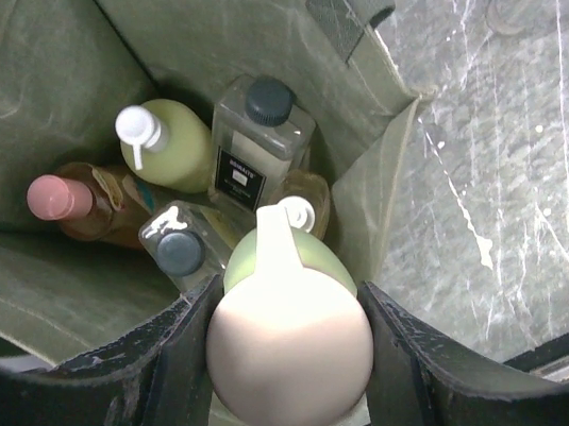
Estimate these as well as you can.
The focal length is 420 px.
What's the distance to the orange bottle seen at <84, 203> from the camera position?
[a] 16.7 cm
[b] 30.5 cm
[b]

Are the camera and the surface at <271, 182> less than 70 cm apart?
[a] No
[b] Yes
[b]

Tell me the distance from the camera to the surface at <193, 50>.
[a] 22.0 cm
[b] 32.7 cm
[b]

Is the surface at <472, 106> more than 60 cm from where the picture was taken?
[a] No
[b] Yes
[a]

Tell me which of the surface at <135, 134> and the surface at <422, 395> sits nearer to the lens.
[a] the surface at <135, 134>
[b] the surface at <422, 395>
[b]

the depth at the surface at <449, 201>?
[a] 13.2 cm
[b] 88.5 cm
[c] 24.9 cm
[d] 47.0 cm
[d]

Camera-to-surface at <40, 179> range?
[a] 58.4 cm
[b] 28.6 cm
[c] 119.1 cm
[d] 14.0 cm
[b]

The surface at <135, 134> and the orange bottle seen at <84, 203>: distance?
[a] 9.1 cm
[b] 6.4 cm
[b]

